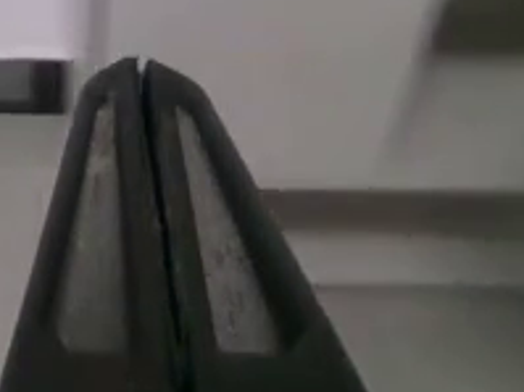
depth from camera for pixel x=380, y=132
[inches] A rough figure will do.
30in
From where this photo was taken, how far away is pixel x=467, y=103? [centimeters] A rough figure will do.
90cm
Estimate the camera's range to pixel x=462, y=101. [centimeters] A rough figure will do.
90cm
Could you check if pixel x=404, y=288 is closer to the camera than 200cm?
yes
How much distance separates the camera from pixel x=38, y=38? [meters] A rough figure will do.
0.93m
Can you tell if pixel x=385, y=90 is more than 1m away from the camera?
no
